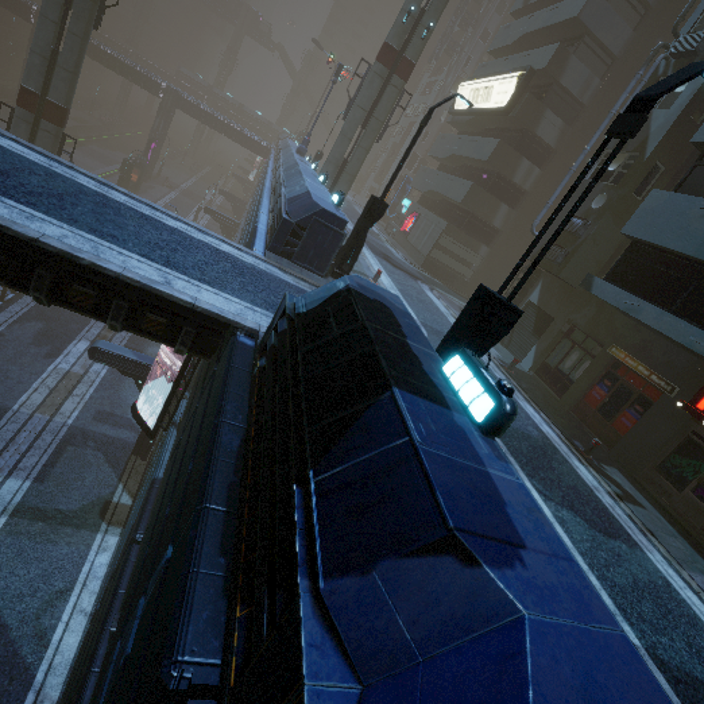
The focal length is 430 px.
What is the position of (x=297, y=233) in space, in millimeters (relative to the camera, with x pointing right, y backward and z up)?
(-1669, -13627, 3715)

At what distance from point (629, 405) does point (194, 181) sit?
75.2 metres

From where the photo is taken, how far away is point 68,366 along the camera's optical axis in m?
23.0

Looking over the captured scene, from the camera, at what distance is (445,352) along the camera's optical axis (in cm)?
671

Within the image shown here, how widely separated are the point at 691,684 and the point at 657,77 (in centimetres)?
1998

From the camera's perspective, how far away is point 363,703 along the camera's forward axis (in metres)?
2.33

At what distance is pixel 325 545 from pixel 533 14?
39016 millimetres

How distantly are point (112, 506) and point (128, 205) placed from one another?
12.6m

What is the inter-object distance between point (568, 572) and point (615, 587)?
225 inches

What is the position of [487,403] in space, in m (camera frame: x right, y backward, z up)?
(1.39, -4.31, -0.52)

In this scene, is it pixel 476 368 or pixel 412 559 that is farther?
pixel 476 368

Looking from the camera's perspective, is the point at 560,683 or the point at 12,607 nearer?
the point at 560,683

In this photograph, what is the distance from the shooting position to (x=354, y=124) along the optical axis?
2636cm

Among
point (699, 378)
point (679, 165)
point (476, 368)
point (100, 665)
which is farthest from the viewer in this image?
point (679, 165)

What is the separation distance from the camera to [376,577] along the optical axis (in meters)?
2.68

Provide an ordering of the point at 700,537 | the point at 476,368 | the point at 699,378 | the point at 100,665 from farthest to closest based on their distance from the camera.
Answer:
the point at 699,378
the point at 700,537
the point at 100,665
the point at 476,368

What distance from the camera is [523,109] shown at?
26356 mm

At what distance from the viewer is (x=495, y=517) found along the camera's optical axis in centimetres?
305

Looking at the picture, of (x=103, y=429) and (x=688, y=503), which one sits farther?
(x=103, y=429)

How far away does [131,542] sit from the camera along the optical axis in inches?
421

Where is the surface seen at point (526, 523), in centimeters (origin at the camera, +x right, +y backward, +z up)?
(133, -319, -129)

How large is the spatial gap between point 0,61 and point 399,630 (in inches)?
3794

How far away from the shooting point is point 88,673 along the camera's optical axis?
26.5 feet
